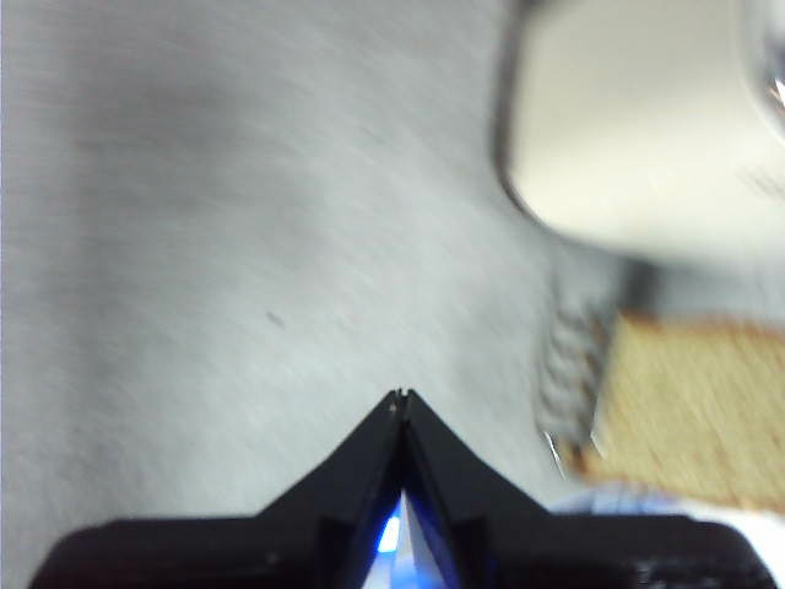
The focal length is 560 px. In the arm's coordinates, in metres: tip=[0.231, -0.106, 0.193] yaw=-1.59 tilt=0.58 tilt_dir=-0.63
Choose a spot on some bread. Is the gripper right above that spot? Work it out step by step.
Bread: pixel (691, 426)
Going straight down, the gripper lands at: (285, 380)
Offset right in the picture ≈ 0.218 m
Offset up in the picture ≈ -0.027 m
Picture right, in the arm's axes = (cos(yaw), sin(yaw)) = (cos(-1.59), sin(-1.59)) = (-0.019, -1.000)
Picture up, in the arm's axes = (-sin(yaw), cos(yaw)) = (1.000, -0.019)
Move = offset right * picture right + offset up * picture up = 0.218 * (-0.019, -1.000) + (-0.027) * (1.000, -0.019) = (-0.031, -0.217) m
Goal = tip + move = (0.231, -0.106) + (-0.031, -0.217) = (0.200, -0.323) m
Distance to move = sqrt((-0.031)^2 + (-0.217)^2) = 0.219 m
Lined up (within 0.02 m)? 0.219 >= 0.02, so no
